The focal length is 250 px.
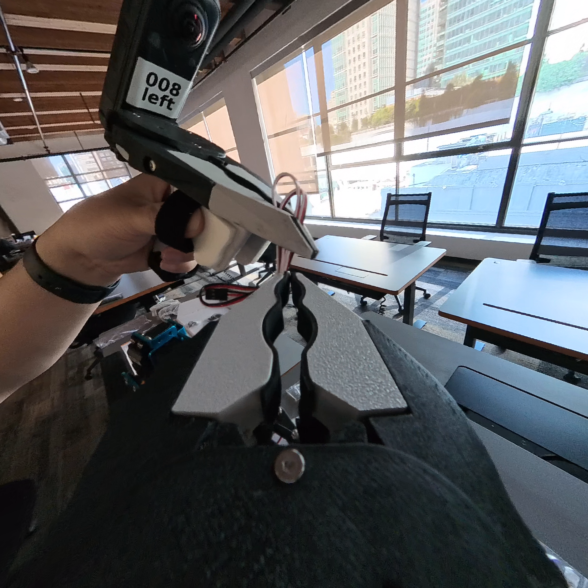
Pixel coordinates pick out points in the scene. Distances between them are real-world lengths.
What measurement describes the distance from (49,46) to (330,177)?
3.95 meters

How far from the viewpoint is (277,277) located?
0.12 m

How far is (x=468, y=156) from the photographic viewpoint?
274.3 cm

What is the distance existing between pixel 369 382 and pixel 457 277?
10.664ft

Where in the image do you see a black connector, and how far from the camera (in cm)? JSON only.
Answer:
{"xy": [217, 294], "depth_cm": 16.6}

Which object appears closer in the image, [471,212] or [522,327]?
[522,327]

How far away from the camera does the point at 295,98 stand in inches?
150.85

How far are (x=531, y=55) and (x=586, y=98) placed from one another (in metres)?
0.58

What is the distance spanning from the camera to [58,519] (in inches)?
52.91

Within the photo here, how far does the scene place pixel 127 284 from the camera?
2.18 m

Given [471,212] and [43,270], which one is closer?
[43,270]

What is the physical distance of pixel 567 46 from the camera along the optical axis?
6.523ft

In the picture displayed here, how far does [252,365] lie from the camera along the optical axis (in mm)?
77

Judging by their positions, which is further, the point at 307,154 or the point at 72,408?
the point at 307,154

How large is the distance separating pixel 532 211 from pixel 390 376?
3.61 metres

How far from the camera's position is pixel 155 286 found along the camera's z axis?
2041mm

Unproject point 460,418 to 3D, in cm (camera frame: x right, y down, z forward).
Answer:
(4.2, 3.1, 6.2)

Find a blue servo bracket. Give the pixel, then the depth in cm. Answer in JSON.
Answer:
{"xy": [152, 347], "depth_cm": 20.4}

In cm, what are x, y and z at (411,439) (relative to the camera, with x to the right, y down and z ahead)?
(2.8, 3.4, 5.8)
